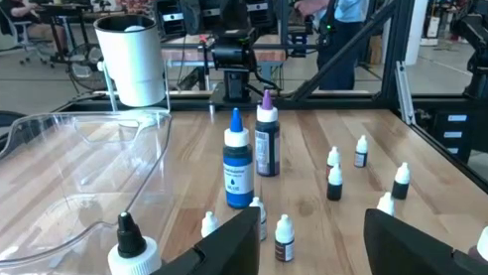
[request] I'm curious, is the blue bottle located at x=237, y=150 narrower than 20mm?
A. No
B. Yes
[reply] A.
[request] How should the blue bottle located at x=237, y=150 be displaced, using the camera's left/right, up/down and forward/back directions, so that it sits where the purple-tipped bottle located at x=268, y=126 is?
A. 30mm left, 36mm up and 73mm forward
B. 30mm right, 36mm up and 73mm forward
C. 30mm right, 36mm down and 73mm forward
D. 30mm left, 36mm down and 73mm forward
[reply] B.
